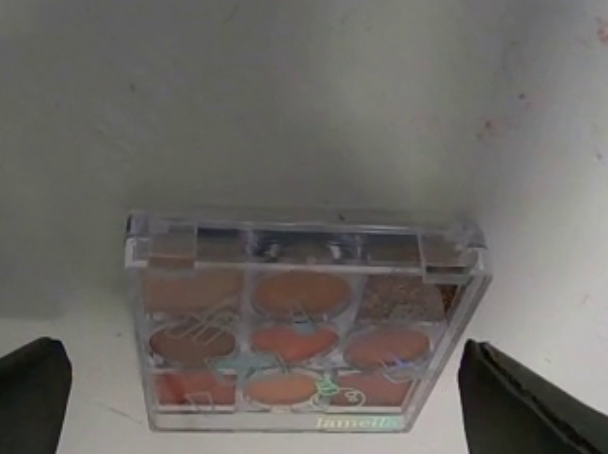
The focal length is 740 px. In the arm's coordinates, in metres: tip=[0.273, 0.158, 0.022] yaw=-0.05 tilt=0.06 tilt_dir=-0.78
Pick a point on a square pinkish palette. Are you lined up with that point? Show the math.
Square pinkish palette: at (296, 318)
Spot straight below the gripper: (262, 331)
Gap right in the picture ≈ 0.007 m
Gap up in the picture ≈ 0.003 m
Picture right, in the arm's axes = (cos(yaw), sin(yaw)) = (cos(-0.05), sin(-0.05)) = (0.999, -0.050)
Picture up, in the arm's axes = (-sin(yaw), cos(yaw)) = (0.050, 0.999)
Move = gap right × picture right + gap up × picture up = 0.007 × (0.999, -0.050) + 0.003 × (0.050, 0.999) = (0.007, 0.003) m
New position = tip + move = (0.273, 0.158) + (0.007, 0.003) = (0.280, 0.161) m
Distance to move = √(0.007² + 0.003²) = 0.008 m
Lined up (within 0.02 m)? 0.008 < 0.02, so yes
